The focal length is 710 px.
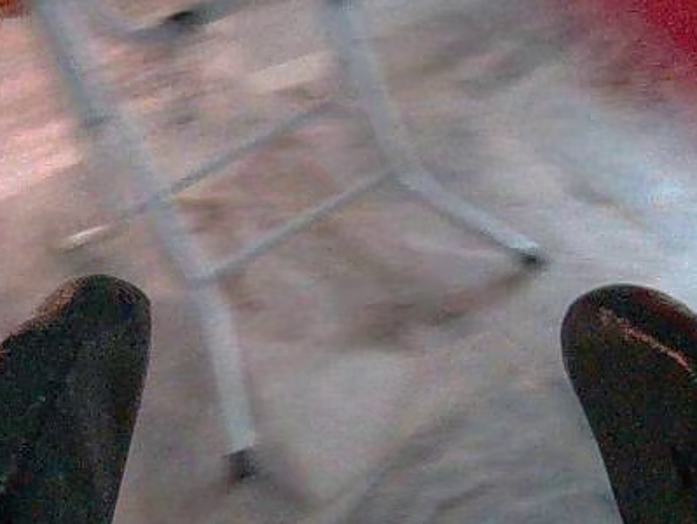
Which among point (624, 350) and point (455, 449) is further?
point (455, 449)

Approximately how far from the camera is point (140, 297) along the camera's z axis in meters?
0.098

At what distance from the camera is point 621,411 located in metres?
0.088

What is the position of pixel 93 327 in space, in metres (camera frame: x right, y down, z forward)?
(-0.029, 0.007, 0.078)

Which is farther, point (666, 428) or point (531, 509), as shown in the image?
point (531, 509)

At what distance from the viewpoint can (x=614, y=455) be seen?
9.0 cm

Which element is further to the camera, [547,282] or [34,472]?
[547,282]

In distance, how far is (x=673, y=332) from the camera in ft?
0.261

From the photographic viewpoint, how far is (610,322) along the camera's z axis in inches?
3.54

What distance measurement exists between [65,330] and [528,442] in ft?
2.706

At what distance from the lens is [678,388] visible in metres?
0.074

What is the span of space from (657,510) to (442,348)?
0.864 metres

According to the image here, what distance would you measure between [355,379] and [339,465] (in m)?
0.118

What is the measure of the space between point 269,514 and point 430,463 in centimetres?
19.8

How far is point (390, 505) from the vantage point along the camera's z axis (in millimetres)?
813

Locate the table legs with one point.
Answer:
[110, 154]

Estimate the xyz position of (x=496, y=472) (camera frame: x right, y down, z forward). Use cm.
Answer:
(17.1, 24.2, 82.1)

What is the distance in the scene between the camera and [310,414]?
89.8 centimetres
